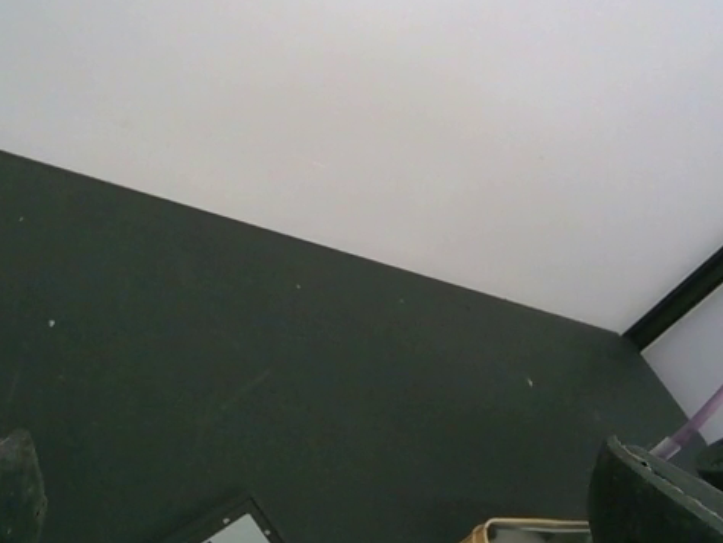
- which is deeper point (x=49, y=272) or point (x=151, y=459)
= point (x=49, y=272)
- Check the photo: how much farther is point (x=162, y=197) than point (x=171, y=530) (millimeters)? Number only.
= 243
- Which one is closer to the lens, point (x=64, y=279) or point (x=411, y=382), in this image?
= point (x=64, y=279)
